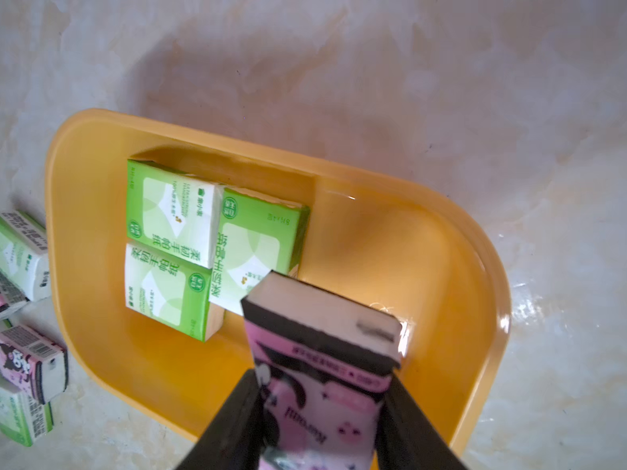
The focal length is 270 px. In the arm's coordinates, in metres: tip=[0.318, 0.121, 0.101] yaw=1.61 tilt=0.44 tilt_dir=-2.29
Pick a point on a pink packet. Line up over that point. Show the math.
Pink packet: pixel (318, 332)
Spot straight below the gripper: (314, 390)
Gap right in the image ≈ 0.007 m
Gap up in the image ≈ 0.031 m
Image right, in the arm's axes = (cos(yaw), sin(yaw)) = (cos(1.61), sin(1.61)) = (-0.039, 0.999)
Image up, in the arm's axes = (-sin(yaw), cos(yaw)) = (-0.999, -0.039)
Move = gap right × image right + gap up × image up = 0.007 × (-0.039, 0.999) + 0.031 × (-0.999, -0.039) = (-0.031, 0.006) m
Target = tip + move = (0.318, 0.121) + (-0.031, 0.006) = (0.287, 0.127) m
Length of the move = √((-0.031)² + 0.006²) = 0.032 m
Lined up before moving (within 0.02 m)? 0.032 ≥ 0.02, so no
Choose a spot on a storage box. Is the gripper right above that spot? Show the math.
Storage box: pixel (94, 290)
Spot straight below the gripper: (314, 390)
Gap right in the image ≈ -0.175 m
Gap up in the image ≈ 0.000 m
Image right, in the arm's axes = (cos(yaw), sin(yaw)) = (cos(1.61), sin(1.61)) = (-0.039, 0.999)
Image up, in the arm's axes = (-sin(yaw), cos(yaw)) = (-0.999, -0.039)
Move = gap right × image right + gap up × image up = -0.175 × (-0.039, 0.999) + 0.000 × (-0.999, -0.039) = (0.007, -0.175) m
Target = tip + move = (0.318, 0.121) + (0.007, -0.175) = (0.325, -0.054) m
Length of the move = √(0.007² + (-0.175)²) = 0.175 m
Lined up (within 0.02 m)? 0.175 ≥ 0.02, so no
